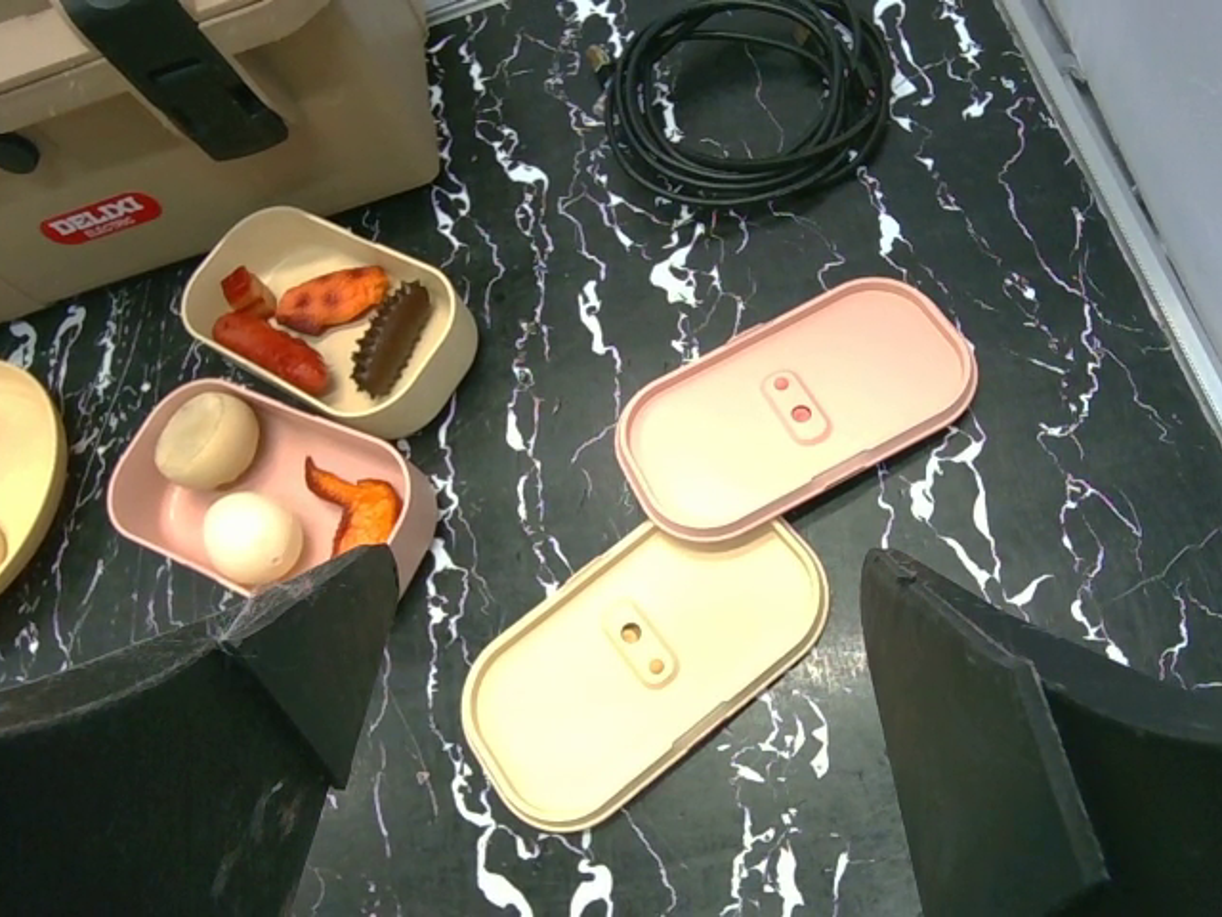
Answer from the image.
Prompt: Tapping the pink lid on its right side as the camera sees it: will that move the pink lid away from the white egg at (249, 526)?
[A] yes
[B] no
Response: B

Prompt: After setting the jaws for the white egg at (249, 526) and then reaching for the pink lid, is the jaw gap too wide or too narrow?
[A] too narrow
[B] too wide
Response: A

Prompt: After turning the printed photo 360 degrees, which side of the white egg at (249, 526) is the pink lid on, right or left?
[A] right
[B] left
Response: A

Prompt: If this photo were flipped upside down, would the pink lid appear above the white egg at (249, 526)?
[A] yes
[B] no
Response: B

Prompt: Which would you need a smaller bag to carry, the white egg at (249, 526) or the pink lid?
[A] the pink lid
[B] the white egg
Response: B

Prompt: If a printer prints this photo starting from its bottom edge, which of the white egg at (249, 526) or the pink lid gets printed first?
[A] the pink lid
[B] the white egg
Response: B

